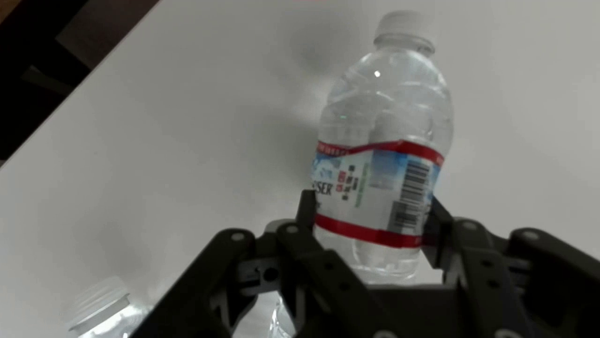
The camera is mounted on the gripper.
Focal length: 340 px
What's the z-distance of the red-edged label from the camera? About 13.9 centimetres
Not the length, the width: how wide is the red-edged label? About 5.1 centimetres
